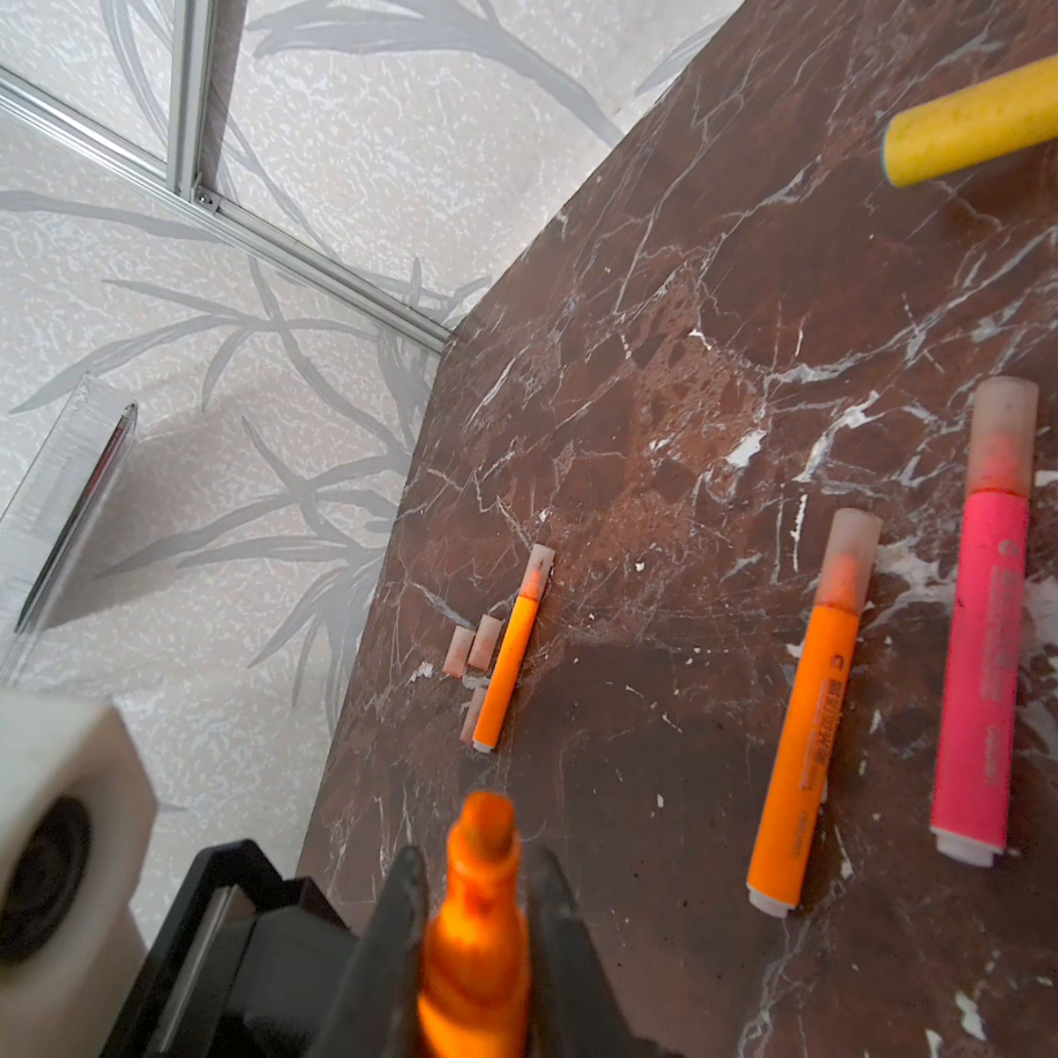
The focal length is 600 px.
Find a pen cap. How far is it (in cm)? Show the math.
Pixel: (1002, 416)
Edge pixels: (998, 490), (1006, 376)
Size in pixels = sqrt((1006 - 998)**2 + (490 - 376)**2) = 114 px
Real size ~ 3.5 cm
Depth = focal length * real size / size in pixels = 600 * 3.5 / 114 = 18.4 cm
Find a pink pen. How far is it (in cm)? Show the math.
Pixel: (973, 765)
Edge pixels: (966, 862), (1001, 377)
Size in pixels = sqrt((1001 - 966)**2 + (862 - 377)**2) = 486 px
Real size ~ 13.5 cm
Depth = focal length * real size / size in pixels = 600 * 13.5 / 486 = 16.7 cm
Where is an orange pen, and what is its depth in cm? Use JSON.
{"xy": [850, 556], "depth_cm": 21.3}
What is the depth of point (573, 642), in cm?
35.7
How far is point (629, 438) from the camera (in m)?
0.379
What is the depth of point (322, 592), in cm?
79.8
